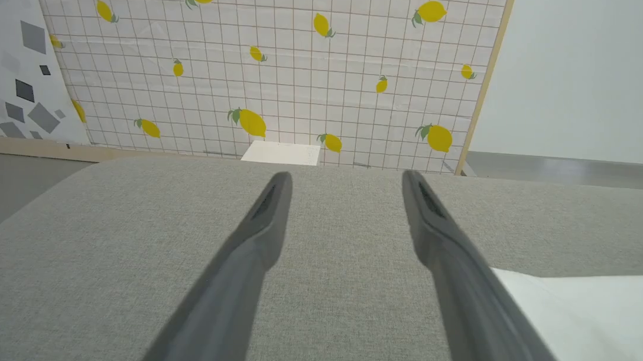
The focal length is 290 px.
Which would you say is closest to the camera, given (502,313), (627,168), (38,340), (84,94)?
(502,313)

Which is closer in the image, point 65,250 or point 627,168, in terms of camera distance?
point 65,250

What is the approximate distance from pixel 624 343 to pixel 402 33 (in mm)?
746

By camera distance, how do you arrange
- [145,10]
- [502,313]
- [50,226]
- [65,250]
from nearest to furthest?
[502,313] < [65,250] < [50,226] < [145,10]

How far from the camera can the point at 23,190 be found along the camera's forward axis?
3.110ft

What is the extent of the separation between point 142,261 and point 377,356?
21.5 cm

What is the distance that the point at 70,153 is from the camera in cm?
106.3

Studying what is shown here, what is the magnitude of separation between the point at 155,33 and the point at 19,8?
0.389 metres

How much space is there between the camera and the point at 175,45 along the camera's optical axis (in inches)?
31.91

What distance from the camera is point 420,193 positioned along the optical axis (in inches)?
4.13

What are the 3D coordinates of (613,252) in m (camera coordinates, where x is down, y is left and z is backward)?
(0.078, -0.309, -0.287)

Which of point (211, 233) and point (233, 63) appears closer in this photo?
point (211, 233)

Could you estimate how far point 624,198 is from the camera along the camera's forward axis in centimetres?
38.3

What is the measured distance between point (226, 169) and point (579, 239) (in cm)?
44.3

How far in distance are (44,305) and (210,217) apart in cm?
14.5

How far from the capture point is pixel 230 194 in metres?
0.361

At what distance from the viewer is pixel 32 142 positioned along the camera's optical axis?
3.442 feet

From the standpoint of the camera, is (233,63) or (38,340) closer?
(38,340)

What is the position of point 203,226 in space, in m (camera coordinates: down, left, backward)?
(0.048, 0.123, -0.311)

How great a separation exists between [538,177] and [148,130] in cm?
149.1

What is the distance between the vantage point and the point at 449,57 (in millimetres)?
763

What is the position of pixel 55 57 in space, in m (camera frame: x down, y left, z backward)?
(-0.369, 0.797, -0.850)

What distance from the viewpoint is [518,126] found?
3.365 feet
